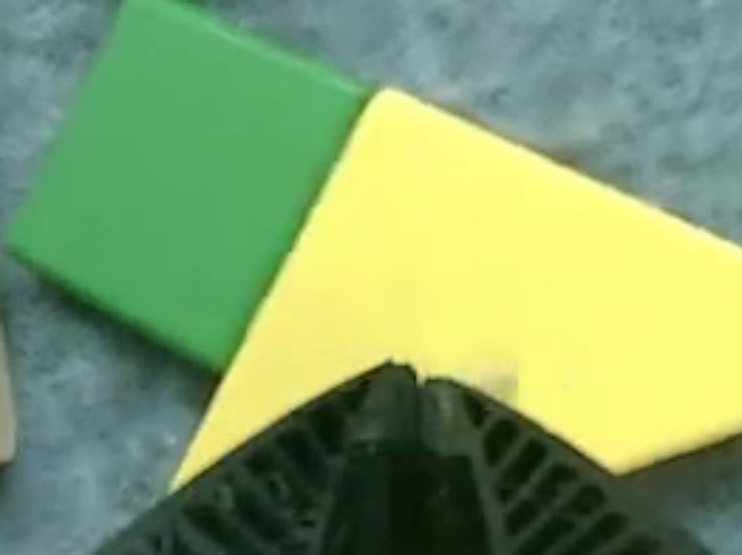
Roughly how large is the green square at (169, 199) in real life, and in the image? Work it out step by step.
Actual size: about 3.5 cm
Edges: (112, 312), (252, 36)
Size in pixels = sqrt((252 - 112)^2 + (312 - 36)^2) = 309 px
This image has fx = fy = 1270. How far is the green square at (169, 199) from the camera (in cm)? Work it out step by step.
Distance = focal length * actual size / size in pixels = 1270 * 3.5 / 309 = 14.4 cm
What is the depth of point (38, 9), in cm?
16.5
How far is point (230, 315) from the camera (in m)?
0.142
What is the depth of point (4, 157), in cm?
16.2
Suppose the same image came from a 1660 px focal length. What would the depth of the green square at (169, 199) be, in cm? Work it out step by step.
Distance = focal length * actual size / size in pixels = 1660 * 3.5 / 309 = 18.8 cm
